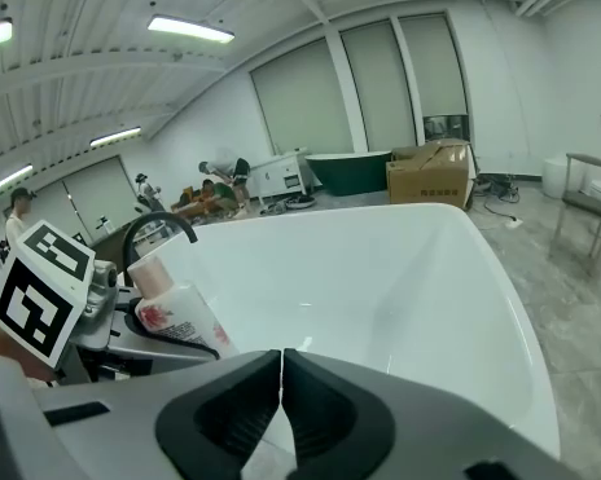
Q: Given 1 meter, is the spot at (354, 203) nearer the camera than that?
A: No
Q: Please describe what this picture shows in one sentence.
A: A wide-angle view from a gripper shows a white bathtub with a pink-capped bottle near its edge, in a large room where people, a cardboard box and a green tub are visible in the background.
Q: What's the extra depth of the spot at (233, 280) beyond the tub basin at (390, 291)?
A: 0.40 meters
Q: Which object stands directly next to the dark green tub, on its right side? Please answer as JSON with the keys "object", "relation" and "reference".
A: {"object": "cardboard box", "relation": "next to", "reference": "dark green tub"}
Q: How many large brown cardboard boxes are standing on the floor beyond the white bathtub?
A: There is one large brown cardboard box.
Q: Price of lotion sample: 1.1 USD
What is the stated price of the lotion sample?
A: 1.1 USD
